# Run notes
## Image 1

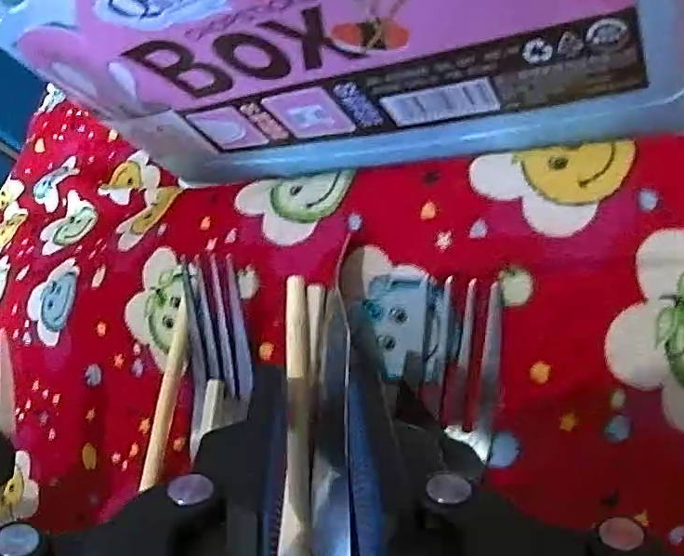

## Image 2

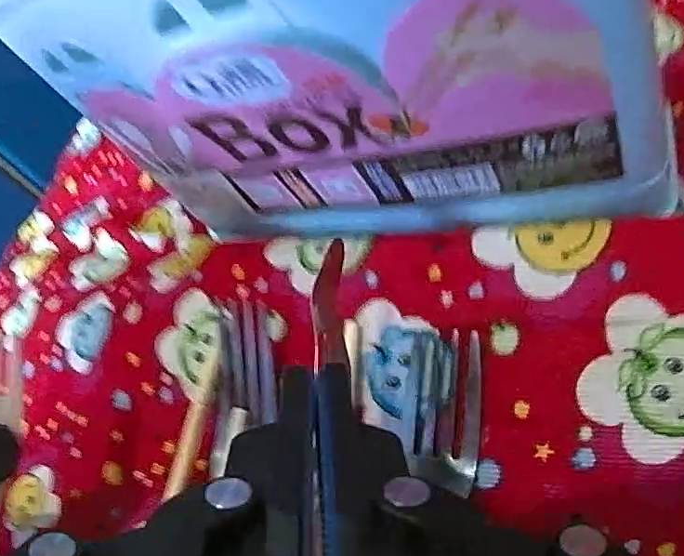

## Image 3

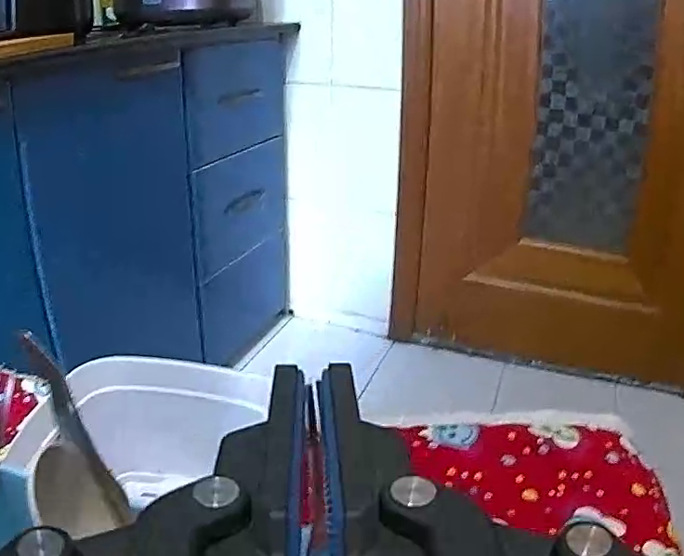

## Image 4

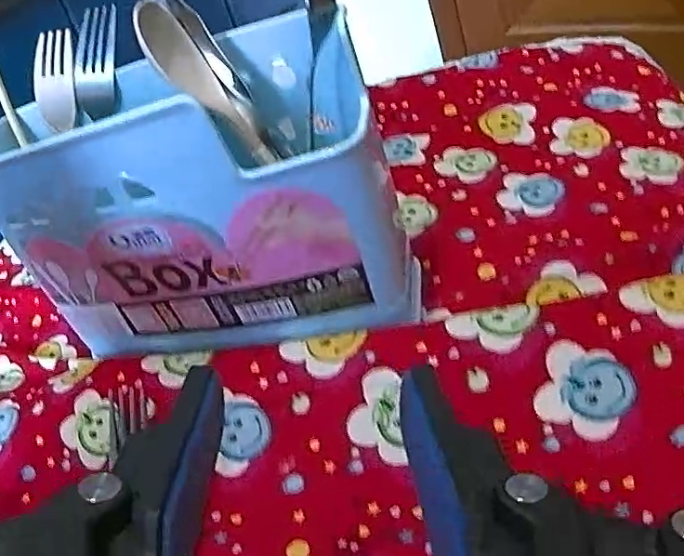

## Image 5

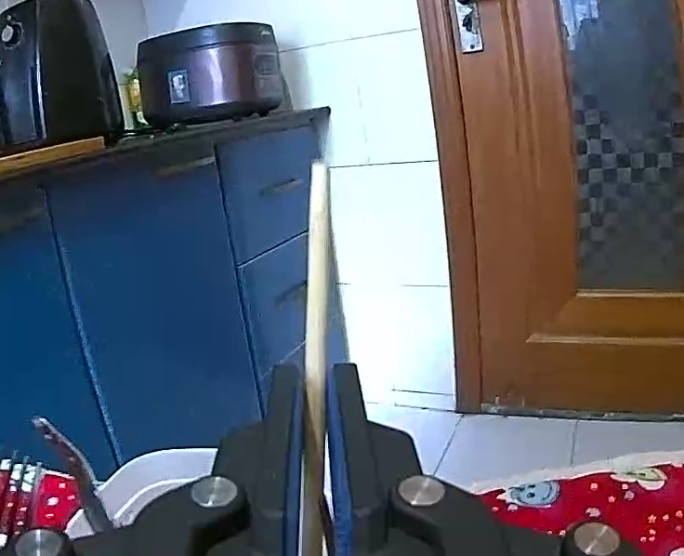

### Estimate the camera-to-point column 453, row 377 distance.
1429 millimetres

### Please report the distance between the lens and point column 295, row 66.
1315 millimetres

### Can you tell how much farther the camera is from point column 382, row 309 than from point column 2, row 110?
605 millimetres

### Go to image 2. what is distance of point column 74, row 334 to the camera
240 millimetres

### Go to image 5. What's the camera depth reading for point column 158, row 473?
290 millimetres

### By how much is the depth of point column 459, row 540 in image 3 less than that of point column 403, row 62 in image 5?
1144 millimetres

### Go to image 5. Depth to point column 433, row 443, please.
1328 millimetres

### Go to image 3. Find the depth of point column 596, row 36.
1027 millimetres

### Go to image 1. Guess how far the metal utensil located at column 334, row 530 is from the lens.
116 millimetres

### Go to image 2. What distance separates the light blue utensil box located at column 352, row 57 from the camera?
119 millimetres

